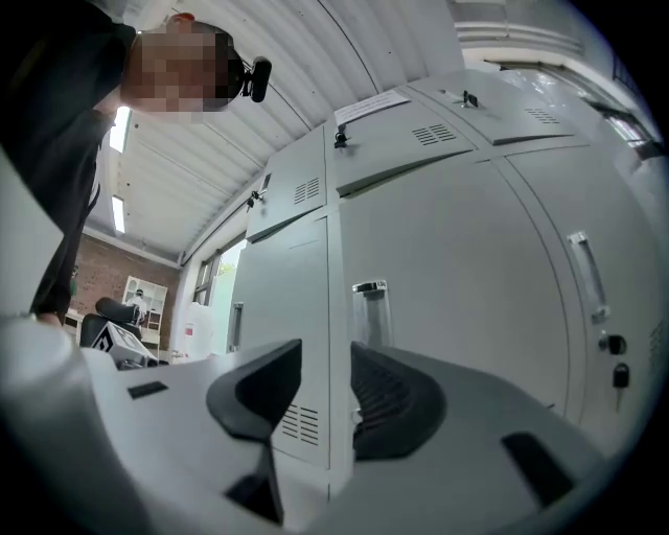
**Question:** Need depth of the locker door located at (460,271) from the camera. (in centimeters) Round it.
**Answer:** The z-distance from the camera to the locker door located at (460,271) is 15 cm.

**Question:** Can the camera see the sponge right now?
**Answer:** No.

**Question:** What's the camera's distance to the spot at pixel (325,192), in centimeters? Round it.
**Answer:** The image puts the spot at pixel (325,192) at a depth of 32 cm.

